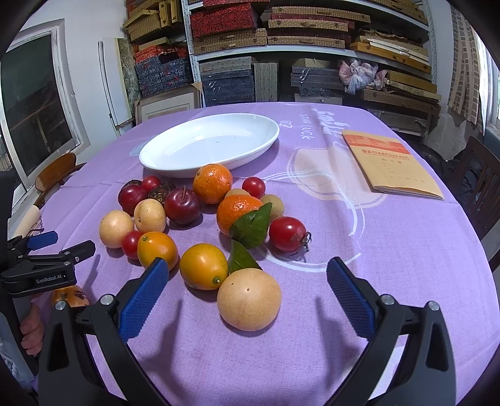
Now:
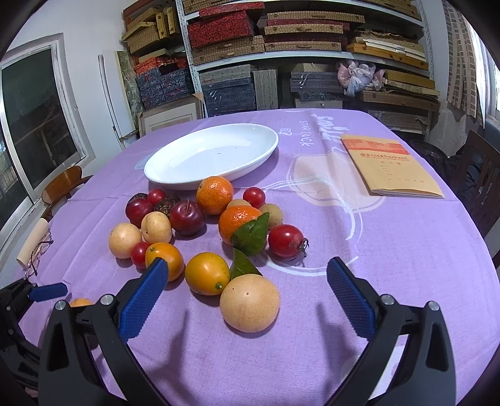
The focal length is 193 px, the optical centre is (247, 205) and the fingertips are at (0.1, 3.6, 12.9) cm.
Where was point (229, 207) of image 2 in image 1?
[228, 197]
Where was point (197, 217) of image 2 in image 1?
[193, 206]
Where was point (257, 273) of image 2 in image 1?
[257, 267]
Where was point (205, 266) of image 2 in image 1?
[202, 258]
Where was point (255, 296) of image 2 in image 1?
[257, 293]
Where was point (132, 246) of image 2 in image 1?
[124, 235]
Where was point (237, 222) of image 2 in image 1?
[237, 212]
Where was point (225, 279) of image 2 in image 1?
[223, 273]
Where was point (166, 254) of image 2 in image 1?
[160, 244]
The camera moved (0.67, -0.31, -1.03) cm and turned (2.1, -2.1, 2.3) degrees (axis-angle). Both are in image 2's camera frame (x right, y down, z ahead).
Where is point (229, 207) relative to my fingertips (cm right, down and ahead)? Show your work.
In image 1: (228, 197)
Lens distortion: small
With the camera's turn undone = (228, 197) rotated by (-2.1, 2.1, -2.3) degrees = (235, 205)
Shift in x = 235 - 229 = 6 px, too small to triangulate
Estimated depth: about 18.3 cm
Right of the camera = (x - centre x) * depth / focal length = (229 - 247) * 18.3 / 193 = -1.7 cm
Down from the camera = (y - centre y) * depth / focal length = (207 - 205) * 18.3 / 193 = 0.2 cm
Offset = (right, down, depth) - fingertips = (-1.7, 0.2, 18.3) - (0.1, 3.6, 12.9) = (-1.8, -3.4, 5.4) cm
If I closed now, would that point be between the fingertips? no
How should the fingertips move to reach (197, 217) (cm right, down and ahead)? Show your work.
In image 1: (193, 206)
Lens distortion: small
With the camera's turn undone = (193, 206) rotated by (-2.1, 2.1, -2.3) degrees = (201, 215)
Shift in x = 201 - 197 = 4 px, too small to triangulate
Estimated depth: about 20.3 cm
Right of the camera = (x - centre x) * depth / focal length = (197 - 247) * 20.3 / 193 = -5.3 cm
Down from the camera = (y - centre y) * depth / focal length = (217 - 205) * 20.3 / 193 = 1.3 cm
Offset = (right, down, depth) - fingertips = (-5.3, 1.3, 20.3) - (0.1, 3.6, 12.9) = (-5.4, -2.3, 7.4) cm
If I closed now, would that point be between the fingertips? no
